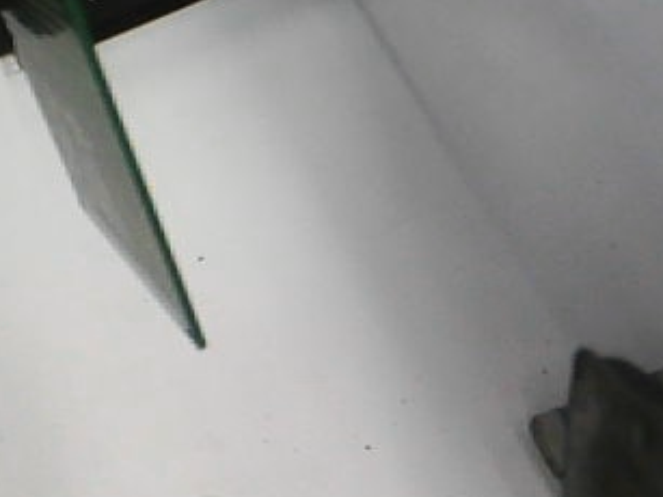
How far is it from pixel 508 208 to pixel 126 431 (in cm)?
15.7

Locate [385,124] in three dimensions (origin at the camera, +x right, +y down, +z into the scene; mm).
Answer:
(21, -48, 413)

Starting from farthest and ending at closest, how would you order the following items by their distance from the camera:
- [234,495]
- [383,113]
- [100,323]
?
[383,113] → [100,323] → [234,495]

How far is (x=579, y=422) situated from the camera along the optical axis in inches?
4.52

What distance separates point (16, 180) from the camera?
0.409m

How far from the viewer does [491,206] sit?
1.294 feet

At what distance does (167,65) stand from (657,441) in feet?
1.176

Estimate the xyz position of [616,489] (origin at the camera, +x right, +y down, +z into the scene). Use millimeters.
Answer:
(27, 22, 106)

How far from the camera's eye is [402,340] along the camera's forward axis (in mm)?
373

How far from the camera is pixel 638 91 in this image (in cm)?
41.3

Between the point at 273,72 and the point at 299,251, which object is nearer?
the point at 299,251

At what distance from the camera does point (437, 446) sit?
1.171 feet

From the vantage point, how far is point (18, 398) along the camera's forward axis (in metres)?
0.370

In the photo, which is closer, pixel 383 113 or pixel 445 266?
pixel 445 266

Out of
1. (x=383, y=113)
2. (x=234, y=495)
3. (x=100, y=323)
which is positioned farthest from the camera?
(x=383, y=113)

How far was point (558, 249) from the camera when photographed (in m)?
0.386

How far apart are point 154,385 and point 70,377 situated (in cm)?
3.0

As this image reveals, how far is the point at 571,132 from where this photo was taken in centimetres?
40.6

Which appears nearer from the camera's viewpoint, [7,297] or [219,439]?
[219,439]

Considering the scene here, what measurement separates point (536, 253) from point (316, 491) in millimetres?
114

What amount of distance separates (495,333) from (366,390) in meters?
0.049

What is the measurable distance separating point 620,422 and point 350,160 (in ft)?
1.010

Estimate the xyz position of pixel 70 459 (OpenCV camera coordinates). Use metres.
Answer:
(-0.088, 0.071, 0.360)
